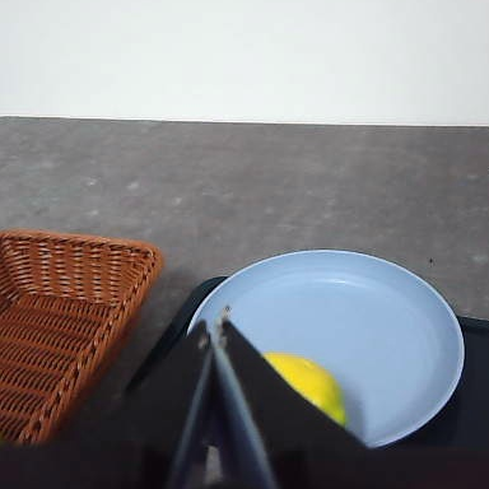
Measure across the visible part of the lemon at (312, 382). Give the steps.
Actual span ≈ 5.1 cm
Opposite edges: (274, 353), (342, 404)
Apparent span = √((342 - 274)² + (404 - 353)²) = 85 px
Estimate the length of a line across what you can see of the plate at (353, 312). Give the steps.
Actual span ≈ 18.5 cm
Opposite edges: (250, 265), (447, 398)
Apparent span = √((447 - 250)² + (398 - 265)²) = 238 px
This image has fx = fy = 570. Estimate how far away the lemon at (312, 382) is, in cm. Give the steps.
Distance = focal length × actual span / apparent span = 570 × 5.1 / 85 = 34.2 cm
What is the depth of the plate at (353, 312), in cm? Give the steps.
Distance = focal length × actual span / apparent span = 570 × 18.5 / 238 = 44.3 cm
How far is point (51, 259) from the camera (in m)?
0.526
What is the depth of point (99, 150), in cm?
81.9
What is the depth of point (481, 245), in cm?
51.8
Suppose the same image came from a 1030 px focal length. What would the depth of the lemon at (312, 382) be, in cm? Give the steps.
Distance = focal length × actual span / apparent span = 1030 × 5.1 / 85 = 61.8 cm
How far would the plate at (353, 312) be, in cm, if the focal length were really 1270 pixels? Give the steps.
Distance = focal length × actual span / apparent span = 1270 × 18.5 / 238 = 98.7 cm
